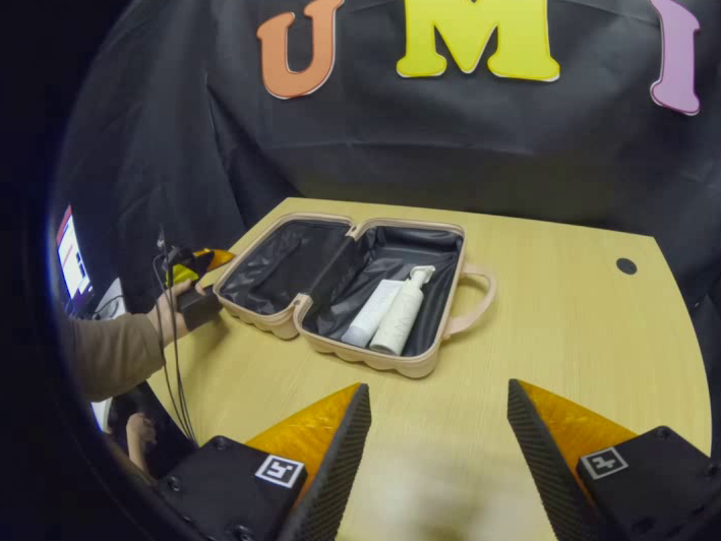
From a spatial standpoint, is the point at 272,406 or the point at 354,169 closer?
the point at 272,406

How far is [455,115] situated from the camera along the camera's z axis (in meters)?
0.68

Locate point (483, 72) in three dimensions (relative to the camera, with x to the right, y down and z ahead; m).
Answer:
(0.243, -0.498, 0.578)

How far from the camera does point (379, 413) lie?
0.44 meters

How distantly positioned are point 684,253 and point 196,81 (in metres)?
1.70

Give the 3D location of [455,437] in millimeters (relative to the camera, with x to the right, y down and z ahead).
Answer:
(114, 254, 381)

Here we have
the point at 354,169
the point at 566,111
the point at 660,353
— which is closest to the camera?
the point at 660,353

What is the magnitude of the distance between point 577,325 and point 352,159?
739mm

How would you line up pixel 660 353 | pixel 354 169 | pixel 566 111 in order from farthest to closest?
pixel 354 169
pixel 566 111
pixel 660 353

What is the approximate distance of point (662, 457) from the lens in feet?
0.16

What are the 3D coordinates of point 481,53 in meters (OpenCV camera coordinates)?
(0.231, -0.541, 0.548)

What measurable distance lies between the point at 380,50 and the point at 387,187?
43.0cm

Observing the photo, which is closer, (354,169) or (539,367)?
(539,367)

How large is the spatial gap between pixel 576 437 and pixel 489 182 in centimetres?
78.8

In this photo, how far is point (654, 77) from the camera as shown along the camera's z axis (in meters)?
0.37

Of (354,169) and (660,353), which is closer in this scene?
(660,353)

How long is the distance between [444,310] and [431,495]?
0.988 feet

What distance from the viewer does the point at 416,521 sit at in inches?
11.57

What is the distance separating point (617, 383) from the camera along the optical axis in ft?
1.20

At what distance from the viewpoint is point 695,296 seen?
2.074 ft

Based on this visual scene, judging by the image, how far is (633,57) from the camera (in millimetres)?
370

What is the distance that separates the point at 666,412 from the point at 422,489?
1.247ft

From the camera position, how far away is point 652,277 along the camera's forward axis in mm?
504
